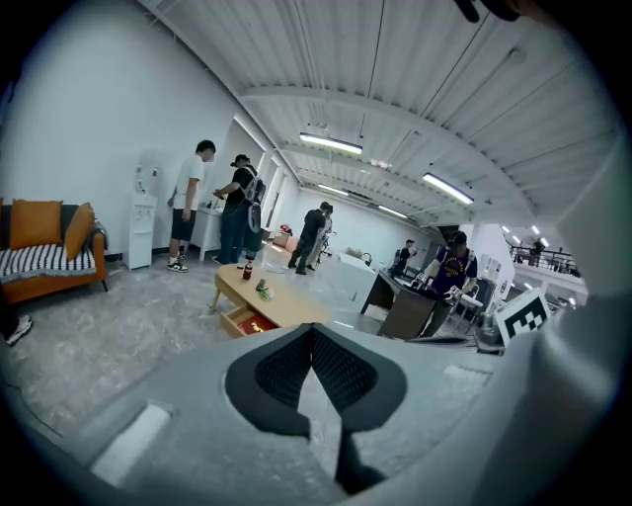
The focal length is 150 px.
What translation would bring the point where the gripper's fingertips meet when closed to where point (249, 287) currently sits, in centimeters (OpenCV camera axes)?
(-49.3, 23.0, 95.8)

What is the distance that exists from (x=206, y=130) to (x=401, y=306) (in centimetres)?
355.3

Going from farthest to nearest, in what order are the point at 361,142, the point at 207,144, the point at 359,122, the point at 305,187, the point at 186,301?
the point at 305,187
the point at 361,142
the point at 359,122
the point at 207,144
the point at 186,301

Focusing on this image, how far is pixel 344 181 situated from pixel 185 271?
5171 mm

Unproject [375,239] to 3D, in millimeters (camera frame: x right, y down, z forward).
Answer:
(2279, -375, 5203)

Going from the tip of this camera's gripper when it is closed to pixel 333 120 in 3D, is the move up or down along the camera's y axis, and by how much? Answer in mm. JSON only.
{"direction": "up", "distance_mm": 2332}

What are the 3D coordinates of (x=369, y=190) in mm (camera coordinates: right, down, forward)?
(2004, -2117, 4902)

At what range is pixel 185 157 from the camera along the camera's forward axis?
5.053ft

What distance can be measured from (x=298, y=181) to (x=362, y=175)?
8.480 feet

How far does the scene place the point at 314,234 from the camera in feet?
10.244

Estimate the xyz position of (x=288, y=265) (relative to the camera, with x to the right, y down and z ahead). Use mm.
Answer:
(-553, 351, 3347)

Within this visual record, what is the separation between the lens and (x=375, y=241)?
520.8 cm

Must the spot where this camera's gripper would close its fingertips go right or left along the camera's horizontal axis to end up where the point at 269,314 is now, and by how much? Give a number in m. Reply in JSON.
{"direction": "left", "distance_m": 0.275}

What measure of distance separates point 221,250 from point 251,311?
1628 mm

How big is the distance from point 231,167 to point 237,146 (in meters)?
0.468

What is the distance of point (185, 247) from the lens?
2.082 m

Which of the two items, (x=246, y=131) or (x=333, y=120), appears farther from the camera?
(x=246, y=131)

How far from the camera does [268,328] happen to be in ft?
2.639

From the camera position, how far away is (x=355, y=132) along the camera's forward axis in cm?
228.6

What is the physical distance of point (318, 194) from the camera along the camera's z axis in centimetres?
530.2

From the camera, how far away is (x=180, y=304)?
108.1cm

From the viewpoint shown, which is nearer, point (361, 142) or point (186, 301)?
point (186, 301)

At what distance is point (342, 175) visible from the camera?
4608 mm

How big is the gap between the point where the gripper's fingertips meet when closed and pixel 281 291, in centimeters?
116.4

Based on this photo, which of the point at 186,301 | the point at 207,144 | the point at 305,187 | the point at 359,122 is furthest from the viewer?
the point at 305,187

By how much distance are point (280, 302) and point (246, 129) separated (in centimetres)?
346.8

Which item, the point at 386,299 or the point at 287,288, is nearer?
the point at 287,288
